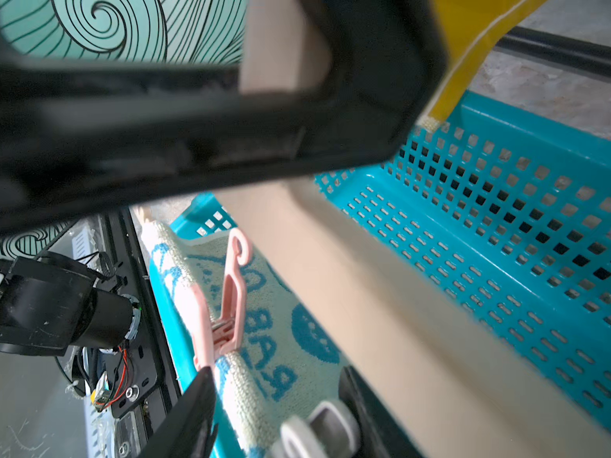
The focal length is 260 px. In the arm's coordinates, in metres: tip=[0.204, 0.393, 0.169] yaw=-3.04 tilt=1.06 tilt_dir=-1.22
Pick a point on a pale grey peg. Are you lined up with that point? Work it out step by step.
Pale grey peg: at (316, 430)
Spot straight below the gripper: (349, 394)
Offset right in the image ≈ 0.020 m, after correcting for the viewing angle (in raw pixels, the point is left of the landing spot)
Offset up in the image ≈ -0.012 m
Image right, in the arm's axes = (cos(yaw), sin(yaw)) = (cos(-3.04), sin(-3.04)) = (-0.995, -0.101)
Image up, in the arm's axes = (-sin(yaw), cos(yaw)) = (0.101, -0.995)
Move = offset right × image right + offset up × image up = 0.020 × (-0.995, -0.101) + (-0.012) × (0.101, -0.995) = (-0.021, 0.010) m
Target = tip + move = (0.204, 0.393) + (-0.021, 0.010) = (0.183, 0.403) m
Distance to move = √((-0.021)² + 0.010²) = 0.023 m
Lined up (within 0.02 m)? 0.023 ≥ 0.02, so no
